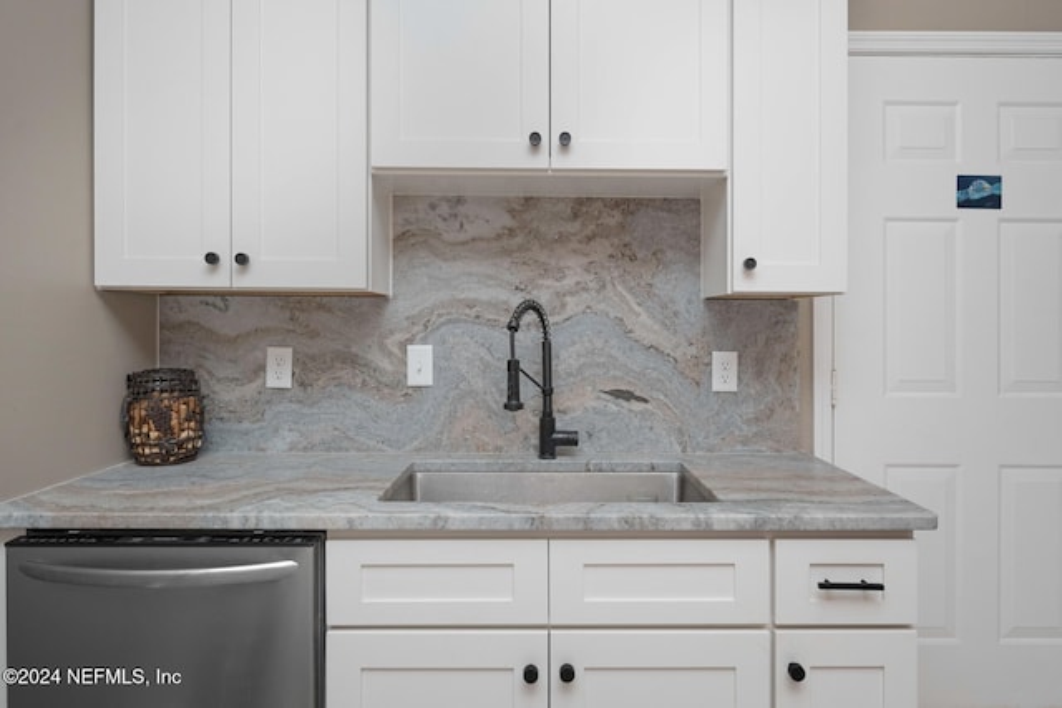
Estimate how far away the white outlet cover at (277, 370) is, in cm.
195.5
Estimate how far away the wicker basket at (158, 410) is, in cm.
174.5
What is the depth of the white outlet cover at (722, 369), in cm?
196.7
